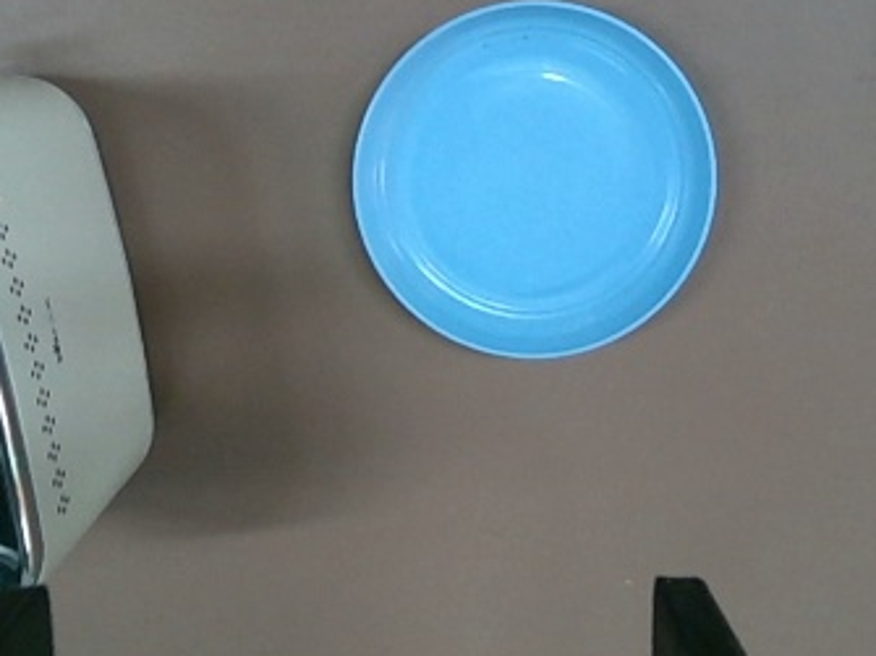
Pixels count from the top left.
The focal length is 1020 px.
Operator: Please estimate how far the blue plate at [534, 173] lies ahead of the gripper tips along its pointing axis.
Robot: 41.5 cm.
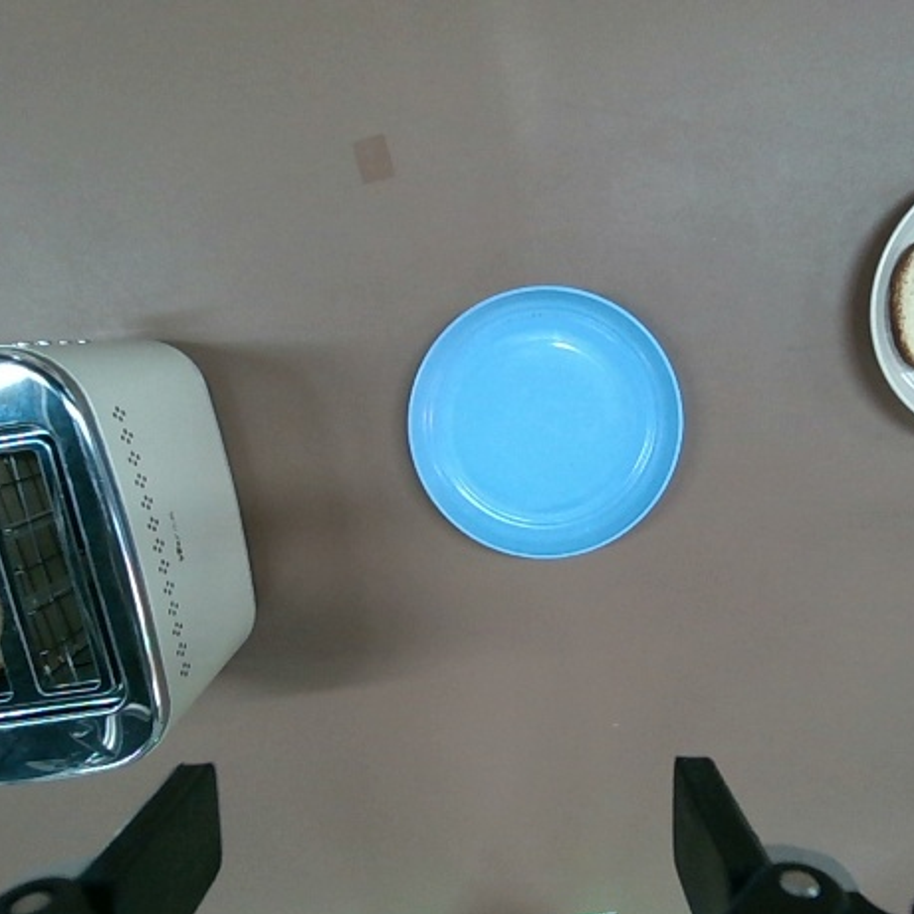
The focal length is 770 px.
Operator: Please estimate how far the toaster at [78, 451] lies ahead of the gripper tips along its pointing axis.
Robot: 24.8 cm.
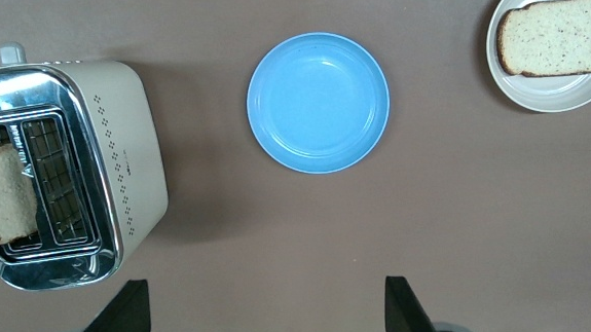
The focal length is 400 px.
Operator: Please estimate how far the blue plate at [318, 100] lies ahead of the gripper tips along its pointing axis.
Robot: 41.7 cm.
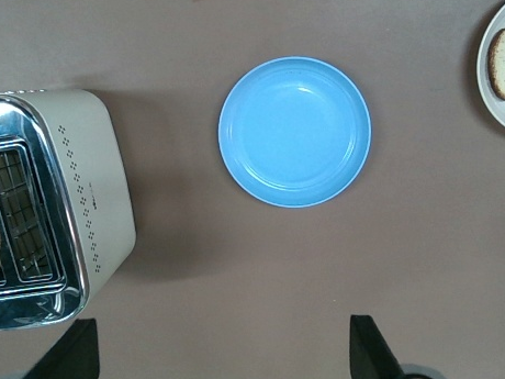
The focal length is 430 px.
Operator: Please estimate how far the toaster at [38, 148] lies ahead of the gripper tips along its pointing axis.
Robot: 25.6 cm.
